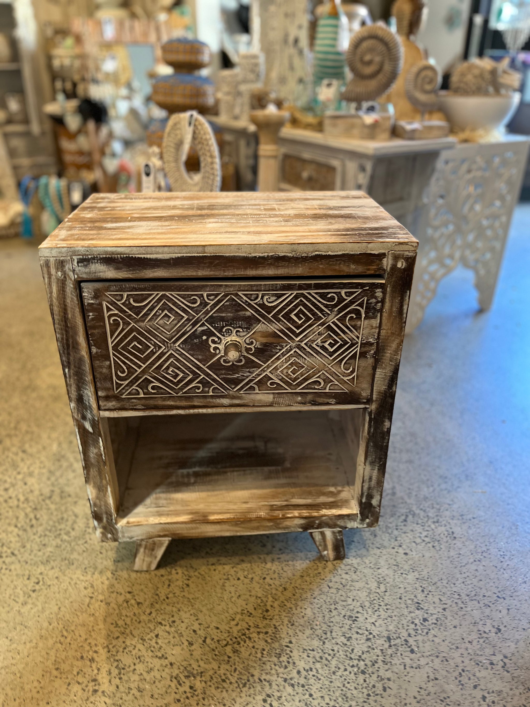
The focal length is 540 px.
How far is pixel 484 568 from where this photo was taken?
3.79 ft

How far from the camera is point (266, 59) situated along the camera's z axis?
2.19m

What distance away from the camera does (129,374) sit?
2.97ft

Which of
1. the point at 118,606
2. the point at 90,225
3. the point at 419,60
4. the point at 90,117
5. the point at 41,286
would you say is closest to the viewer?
the point at 90,225

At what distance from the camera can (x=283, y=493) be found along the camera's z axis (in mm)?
1122

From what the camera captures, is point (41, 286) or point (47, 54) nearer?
point (41, 286)

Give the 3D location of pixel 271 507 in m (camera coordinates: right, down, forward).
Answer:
(0.01, 0.31, 1.09)

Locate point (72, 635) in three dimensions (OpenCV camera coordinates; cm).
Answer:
(-36, 53, 101)

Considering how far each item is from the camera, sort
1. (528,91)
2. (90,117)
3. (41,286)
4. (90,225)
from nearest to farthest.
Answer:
(90,225), (41,286), (90,117), (528,91)

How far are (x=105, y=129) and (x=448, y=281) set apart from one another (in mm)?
2177

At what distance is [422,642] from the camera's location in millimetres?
1005

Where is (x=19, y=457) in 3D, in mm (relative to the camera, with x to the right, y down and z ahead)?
(-669, 283, 1472)

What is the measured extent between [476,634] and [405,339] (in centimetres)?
129

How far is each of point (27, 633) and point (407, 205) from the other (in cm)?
163

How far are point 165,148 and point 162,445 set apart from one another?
0.71 meters

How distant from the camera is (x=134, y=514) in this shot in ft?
3.52

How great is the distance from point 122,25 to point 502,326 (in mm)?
2819

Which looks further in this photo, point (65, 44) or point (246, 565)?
point (65, 44)

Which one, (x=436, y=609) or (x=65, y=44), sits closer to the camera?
(x=436, y=609)

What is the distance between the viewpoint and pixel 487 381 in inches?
72.7

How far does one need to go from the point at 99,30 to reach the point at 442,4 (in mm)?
2045

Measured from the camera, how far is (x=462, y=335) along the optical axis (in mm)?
2170

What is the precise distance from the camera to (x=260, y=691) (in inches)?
36.3
